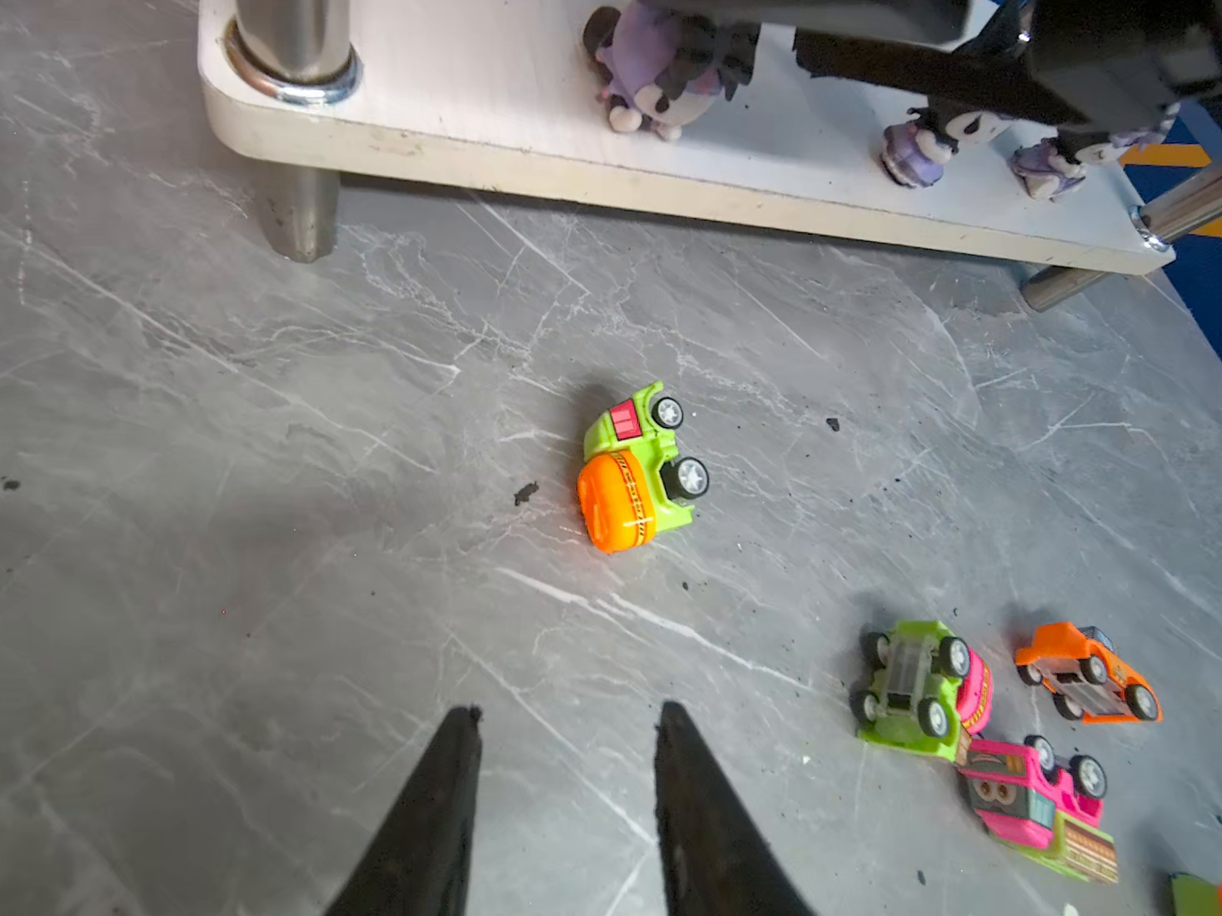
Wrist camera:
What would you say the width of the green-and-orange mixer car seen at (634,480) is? 0.036 metres or so.
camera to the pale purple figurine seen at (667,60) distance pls Estimated at 0.162 metres.
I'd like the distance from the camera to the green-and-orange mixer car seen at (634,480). Maybe 0.179 metres.
